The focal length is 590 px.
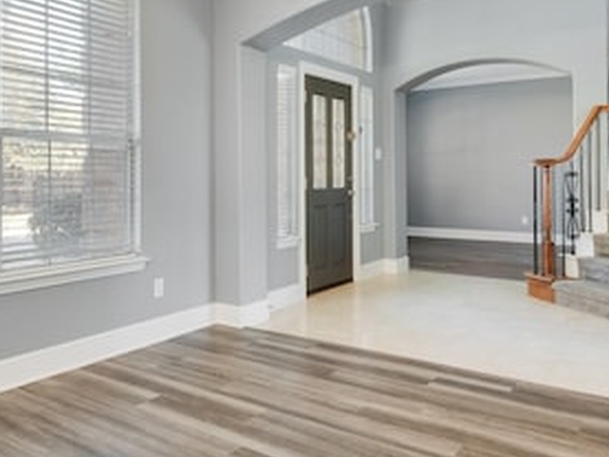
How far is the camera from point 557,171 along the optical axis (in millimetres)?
8903

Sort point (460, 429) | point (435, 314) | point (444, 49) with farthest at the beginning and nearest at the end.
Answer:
point (444, 49)
point (435, 314)
point (460, 429)

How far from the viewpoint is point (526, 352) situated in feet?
13.2

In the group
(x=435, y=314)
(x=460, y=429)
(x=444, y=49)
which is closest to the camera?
(x=460, y=429)

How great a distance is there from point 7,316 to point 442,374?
2.48m

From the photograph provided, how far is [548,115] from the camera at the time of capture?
951 cm

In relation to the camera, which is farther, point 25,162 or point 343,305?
point 343,305

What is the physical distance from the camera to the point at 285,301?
5.39 m

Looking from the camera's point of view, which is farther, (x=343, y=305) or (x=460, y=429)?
(x=343, y=305)

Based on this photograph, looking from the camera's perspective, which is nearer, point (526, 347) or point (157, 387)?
point (157, 387)

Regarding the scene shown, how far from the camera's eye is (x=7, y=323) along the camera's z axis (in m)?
3.23

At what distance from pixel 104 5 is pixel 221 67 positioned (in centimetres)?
107

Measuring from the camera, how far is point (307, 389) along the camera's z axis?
3.31 meters

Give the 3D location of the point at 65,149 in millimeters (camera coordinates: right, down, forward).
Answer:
(-1463, -493, 3453)

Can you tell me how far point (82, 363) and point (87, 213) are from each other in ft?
3.01

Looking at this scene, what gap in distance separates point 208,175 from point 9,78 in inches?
69.1

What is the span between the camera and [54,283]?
3.43 m

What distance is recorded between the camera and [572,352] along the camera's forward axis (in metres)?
4.01

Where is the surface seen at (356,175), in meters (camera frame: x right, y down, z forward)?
(0.54, -0.61, 6.47)

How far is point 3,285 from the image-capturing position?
317 cm

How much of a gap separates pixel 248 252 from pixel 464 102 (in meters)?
6.89

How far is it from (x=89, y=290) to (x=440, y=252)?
6065 millimetres

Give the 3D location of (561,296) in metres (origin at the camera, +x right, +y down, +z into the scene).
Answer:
(2.20, 0.55, 5.34)
